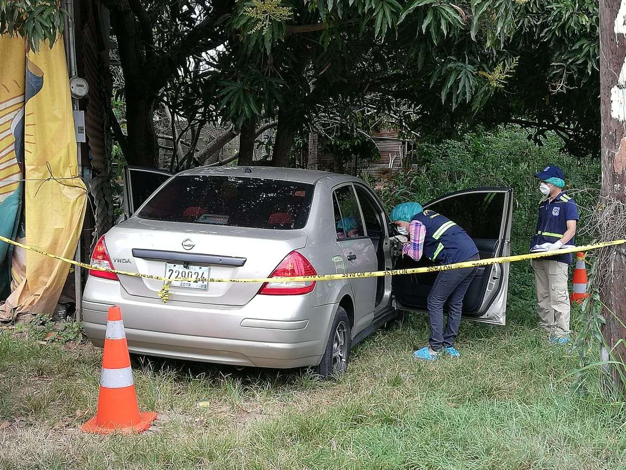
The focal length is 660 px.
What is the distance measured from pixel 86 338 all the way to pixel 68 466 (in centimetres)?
250

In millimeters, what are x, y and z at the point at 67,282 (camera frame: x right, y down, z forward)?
(-2353, 456, 6297)

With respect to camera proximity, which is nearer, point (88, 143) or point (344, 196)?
point (344, 196)

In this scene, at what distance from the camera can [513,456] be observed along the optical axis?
3.43 m

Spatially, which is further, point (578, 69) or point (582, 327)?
point (578, 69)

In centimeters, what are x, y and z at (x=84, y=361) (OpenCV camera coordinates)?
(-178, 99, 512)

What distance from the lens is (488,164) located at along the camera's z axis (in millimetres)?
12516

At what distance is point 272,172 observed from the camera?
214 inches

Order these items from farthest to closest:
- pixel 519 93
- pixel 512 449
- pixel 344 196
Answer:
pixel 519 93
pixel 344 196
pixel 512 449

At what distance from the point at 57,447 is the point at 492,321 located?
3.69m

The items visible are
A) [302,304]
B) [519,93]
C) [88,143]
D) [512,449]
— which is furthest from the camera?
[519,93]

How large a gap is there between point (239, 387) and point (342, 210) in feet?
5.44

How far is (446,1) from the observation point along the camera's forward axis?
5141 millimetres

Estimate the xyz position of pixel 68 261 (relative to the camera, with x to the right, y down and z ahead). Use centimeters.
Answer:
(-189, 20, 507)

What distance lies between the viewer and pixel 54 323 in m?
5.96

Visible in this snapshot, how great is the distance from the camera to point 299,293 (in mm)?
4316

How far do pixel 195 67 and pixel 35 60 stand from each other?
13.1 feet

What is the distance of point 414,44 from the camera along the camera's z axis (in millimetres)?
5770

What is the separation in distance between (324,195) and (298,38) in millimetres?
2905

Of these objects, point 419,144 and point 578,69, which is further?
point 419,144

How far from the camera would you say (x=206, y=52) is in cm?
905

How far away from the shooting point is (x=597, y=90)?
7000 millimetres

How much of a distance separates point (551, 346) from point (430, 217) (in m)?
1.55
